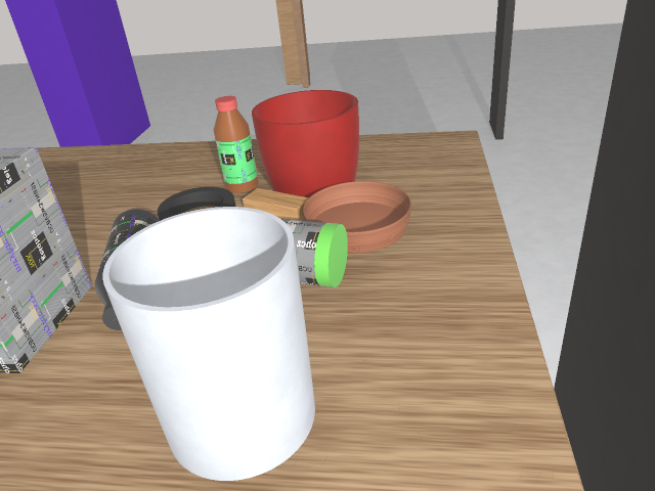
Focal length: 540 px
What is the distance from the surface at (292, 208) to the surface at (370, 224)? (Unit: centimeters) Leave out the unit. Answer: 10.6
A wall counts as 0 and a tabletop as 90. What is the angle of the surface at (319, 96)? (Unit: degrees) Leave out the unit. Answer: 2
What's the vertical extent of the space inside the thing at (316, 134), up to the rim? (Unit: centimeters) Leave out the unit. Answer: 11.1
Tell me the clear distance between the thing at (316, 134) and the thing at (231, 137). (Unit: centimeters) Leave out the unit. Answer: 1.0
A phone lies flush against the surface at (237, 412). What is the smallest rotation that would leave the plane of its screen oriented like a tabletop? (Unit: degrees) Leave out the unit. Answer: 89
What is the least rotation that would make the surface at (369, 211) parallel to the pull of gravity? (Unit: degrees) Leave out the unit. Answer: 90
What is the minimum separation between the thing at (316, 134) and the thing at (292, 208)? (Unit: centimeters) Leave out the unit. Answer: 2.0
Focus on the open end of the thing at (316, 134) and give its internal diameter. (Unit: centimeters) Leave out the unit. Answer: 14.3
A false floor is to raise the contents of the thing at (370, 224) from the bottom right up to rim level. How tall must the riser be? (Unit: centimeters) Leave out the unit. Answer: 2.9
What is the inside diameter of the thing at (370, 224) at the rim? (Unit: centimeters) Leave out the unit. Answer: 13.4
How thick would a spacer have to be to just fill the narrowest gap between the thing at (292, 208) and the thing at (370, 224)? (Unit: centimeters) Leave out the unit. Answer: 1.1
